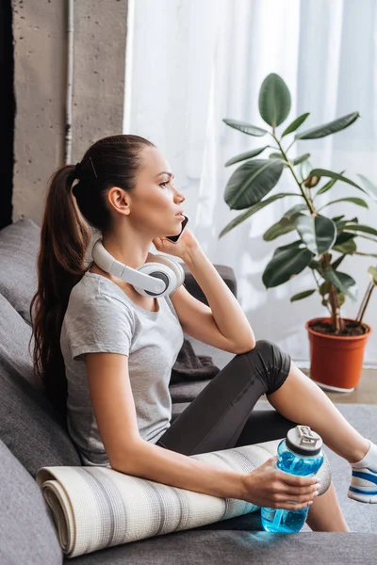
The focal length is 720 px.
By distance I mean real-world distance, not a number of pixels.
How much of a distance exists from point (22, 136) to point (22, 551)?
201 cm

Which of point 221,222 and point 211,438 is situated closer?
point 211,438

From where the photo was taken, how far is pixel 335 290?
2809mm

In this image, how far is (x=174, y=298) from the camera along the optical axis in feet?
5.29

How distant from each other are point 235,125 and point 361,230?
2.03 ft

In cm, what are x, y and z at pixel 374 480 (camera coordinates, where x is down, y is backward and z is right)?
(41, -151, 39)

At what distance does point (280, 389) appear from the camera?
151cm

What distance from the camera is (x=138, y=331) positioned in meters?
1.32

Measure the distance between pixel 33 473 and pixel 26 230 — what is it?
118 cm

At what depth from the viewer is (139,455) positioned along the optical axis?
3.71 feet

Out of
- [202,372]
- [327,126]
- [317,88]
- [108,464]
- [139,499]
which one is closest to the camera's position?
[139,499]

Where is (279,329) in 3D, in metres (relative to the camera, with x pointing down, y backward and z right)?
(0.21, -3.28, 0.41)

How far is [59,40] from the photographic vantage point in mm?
2578

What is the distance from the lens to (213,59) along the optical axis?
3.05 metres

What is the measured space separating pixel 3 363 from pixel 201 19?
212cm

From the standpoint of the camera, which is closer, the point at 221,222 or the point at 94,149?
the point at 94,149

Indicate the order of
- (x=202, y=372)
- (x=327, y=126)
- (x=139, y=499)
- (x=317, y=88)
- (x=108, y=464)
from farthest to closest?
1. (x=317, y=88)
2. (x=327, y=126)
3. (x=202, y=372)
4. (x=108, y=464)
5. (x=139, y=499)

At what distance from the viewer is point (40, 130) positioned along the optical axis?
104 inches

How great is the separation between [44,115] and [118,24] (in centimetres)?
42

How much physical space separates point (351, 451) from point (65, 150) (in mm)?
1628

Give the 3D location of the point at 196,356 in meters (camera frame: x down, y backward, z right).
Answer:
(0.22, -2.14, 0.02)

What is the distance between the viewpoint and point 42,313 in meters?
1.40

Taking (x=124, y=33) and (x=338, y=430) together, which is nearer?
(x=338, y=430)
